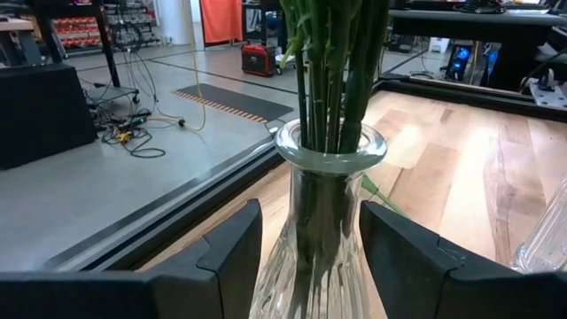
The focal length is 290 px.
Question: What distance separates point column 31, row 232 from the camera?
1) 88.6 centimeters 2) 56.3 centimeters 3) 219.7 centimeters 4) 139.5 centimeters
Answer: 4)

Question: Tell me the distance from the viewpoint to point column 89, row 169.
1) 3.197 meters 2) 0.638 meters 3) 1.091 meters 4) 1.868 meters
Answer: 4)

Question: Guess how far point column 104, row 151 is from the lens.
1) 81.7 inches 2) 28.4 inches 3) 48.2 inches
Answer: 1)

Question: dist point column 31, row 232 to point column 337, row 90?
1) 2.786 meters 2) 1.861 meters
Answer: 2)

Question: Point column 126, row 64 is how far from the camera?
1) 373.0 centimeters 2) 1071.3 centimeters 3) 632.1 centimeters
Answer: 1)

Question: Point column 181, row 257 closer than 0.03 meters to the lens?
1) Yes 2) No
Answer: 2)

